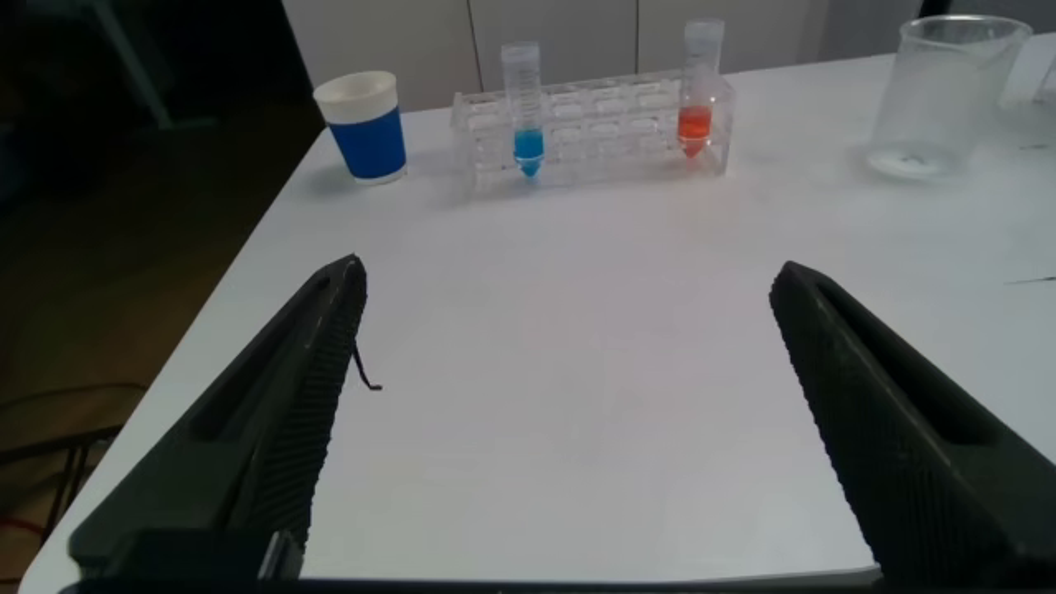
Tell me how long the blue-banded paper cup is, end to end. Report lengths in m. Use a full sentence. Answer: End to end, the blue-banded paper cup spans about 0.108m.
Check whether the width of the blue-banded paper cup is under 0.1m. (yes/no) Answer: Yes.
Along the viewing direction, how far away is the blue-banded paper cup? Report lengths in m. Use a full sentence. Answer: In this image, the depth of the blue-banded paper cup is roughly 0.471m.
